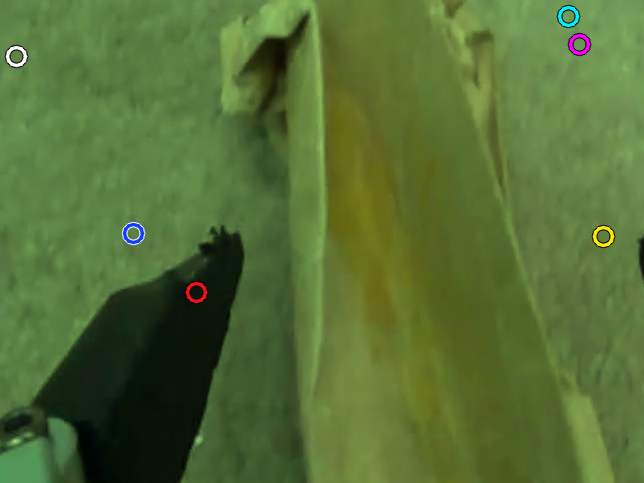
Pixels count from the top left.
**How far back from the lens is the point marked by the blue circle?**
172 millimeters

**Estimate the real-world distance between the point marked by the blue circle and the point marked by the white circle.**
58 millimeters

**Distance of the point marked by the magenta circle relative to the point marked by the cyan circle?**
10 millimeters

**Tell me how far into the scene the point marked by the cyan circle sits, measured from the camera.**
200 millimeters

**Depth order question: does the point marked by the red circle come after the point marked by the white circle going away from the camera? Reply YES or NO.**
NO

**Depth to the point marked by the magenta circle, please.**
196 millimeters

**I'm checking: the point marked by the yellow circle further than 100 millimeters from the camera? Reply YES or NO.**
YES

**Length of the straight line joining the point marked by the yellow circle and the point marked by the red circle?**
133 millimeters

